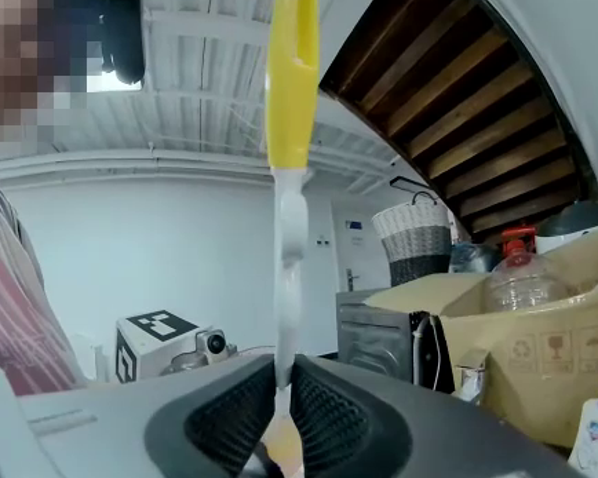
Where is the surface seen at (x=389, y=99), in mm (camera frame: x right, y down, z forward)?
(716, -1106, 1432)

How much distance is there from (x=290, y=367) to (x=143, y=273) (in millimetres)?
2429

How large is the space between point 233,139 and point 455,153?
2134 millimetres

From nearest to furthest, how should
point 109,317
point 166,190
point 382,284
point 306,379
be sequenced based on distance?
point 306,379 → point 109,317 → point 166,190 → point 382,284

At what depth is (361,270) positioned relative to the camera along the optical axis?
9.551 feet

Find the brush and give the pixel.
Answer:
(290,119)

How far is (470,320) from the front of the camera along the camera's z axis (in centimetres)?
31.3

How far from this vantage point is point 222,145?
2.104 m

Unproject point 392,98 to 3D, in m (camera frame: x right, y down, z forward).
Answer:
(0.732, -1.109, 1.414)

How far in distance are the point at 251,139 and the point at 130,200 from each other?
1543mm

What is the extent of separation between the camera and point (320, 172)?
2.810m

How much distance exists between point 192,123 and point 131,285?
1.779 metres

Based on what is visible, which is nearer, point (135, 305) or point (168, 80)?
point (168, 80)

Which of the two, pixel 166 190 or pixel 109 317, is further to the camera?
pixel 166 190

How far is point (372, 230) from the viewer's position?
3161 mm

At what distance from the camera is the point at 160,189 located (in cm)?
211.6

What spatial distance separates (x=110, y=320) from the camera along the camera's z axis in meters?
1.606

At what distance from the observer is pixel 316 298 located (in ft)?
8.345
